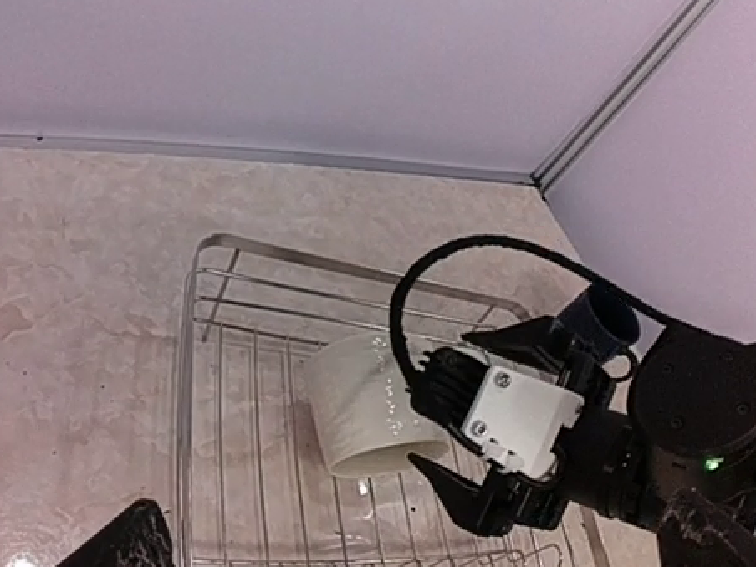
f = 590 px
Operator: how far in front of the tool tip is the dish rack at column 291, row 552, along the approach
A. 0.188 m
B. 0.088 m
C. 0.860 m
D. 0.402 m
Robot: A
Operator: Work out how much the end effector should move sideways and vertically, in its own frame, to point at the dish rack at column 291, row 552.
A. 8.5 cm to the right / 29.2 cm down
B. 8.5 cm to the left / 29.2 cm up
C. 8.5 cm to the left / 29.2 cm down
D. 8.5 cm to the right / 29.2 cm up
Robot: C
